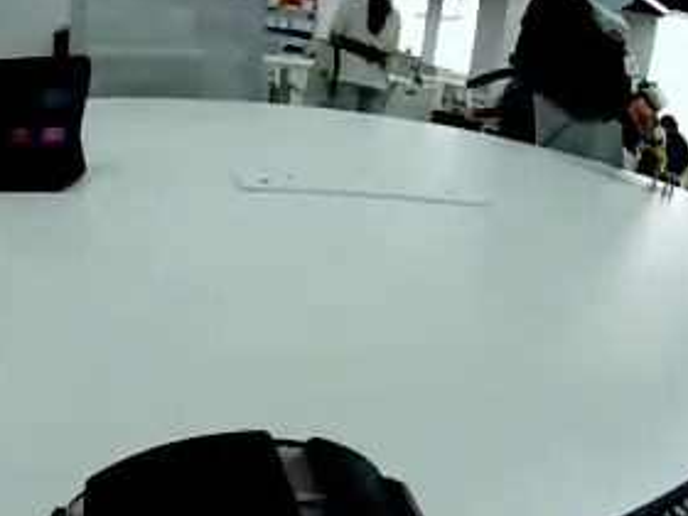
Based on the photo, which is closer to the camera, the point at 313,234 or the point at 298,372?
the point at 298,372

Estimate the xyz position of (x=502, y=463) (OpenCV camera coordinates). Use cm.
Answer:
(7.6, 9.2, 22.0)

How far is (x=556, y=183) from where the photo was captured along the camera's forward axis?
94.5 centimetres

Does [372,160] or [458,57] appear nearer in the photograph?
[372,160]

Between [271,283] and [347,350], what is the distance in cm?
8.1

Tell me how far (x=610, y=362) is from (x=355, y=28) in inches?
106.21

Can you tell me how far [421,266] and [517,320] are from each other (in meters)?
0.091

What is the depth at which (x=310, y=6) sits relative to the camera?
563.5 centimetres

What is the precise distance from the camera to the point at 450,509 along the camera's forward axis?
0.190 metres

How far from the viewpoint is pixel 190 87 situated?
1128 mm

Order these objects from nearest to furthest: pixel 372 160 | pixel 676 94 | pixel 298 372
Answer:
pixel 298 372, pixel 372 160, pixel 676 94

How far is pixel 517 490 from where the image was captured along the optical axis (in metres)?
0.205

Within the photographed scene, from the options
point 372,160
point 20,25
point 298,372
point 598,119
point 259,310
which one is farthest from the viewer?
point 20,25

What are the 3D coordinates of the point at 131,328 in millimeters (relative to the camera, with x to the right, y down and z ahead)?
(-113, 37, 260)

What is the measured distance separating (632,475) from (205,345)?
0.238 meters

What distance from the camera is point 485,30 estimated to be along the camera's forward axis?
6.101 meters

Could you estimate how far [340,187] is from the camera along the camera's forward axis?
1.911 ft

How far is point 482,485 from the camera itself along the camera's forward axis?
0.672 feet

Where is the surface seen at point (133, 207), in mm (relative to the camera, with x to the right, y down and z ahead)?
(-180, -46, 423)

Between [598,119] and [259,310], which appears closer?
[259,310]

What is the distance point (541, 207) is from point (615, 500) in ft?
1.850

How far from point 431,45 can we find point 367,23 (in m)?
3.985

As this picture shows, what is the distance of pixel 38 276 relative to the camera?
288 mm
